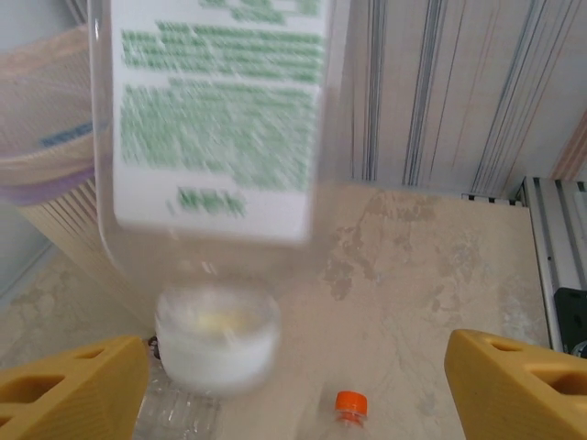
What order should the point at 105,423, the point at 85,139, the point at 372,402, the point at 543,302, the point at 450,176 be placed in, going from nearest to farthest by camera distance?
the point at 105,423
the point at 85,139
the point at 372,402
the point at 543,302
the point at 450,176

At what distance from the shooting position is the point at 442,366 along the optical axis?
38.9cm

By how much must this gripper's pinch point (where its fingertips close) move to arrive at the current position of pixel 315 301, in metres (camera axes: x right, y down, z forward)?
(0.032, 0.074, 0.370)

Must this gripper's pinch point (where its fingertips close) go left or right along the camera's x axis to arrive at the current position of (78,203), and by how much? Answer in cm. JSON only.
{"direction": "left", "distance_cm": 15.8}

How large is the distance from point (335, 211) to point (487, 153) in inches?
10.23

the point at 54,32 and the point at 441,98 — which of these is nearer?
the point at 441,98

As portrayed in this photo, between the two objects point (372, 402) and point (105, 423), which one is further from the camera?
point (372, 402)

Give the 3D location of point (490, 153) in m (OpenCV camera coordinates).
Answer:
(0.319, -0.102, 0.564)

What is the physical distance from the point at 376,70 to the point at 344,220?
230 millimetres

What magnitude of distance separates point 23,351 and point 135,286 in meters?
0.249

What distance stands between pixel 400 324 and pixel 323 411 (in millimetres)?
134

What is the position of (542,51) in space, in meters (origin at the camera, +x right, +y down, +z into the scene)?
(0.319, -0.209, 0.446)

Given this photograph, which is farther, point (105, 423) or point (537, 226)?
point (537, 226)

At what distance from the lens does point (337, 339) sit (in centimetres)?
42.5

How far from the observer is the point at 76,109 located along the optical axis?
400 mm

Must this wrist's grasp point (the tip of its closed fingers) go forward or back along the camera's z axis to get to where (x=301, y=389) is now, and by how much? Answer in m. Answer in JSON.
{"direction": "forward", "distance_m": 0.296}

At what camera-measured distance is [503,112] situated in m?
0.513

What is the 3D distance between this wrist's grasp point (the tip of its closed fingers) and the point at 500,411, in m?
0.047

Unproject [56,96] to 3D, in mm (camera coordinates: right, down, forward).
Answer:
(-251, -130, 380)

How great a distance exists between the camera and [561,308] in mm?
409

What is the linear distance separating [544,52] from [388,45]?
0.634 ft

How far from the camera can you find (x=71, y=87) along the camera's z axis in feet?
1.278

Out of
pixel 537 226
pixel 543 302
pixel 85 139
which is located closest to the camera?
pixel 85 139

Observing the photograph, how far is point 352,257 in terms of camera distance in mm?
505

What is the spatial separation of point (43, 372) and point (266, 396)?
0.358 m

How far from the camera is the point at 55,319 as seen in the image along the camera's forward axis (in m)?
0.491

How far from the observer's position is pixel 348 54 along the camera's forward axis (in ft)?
1.725
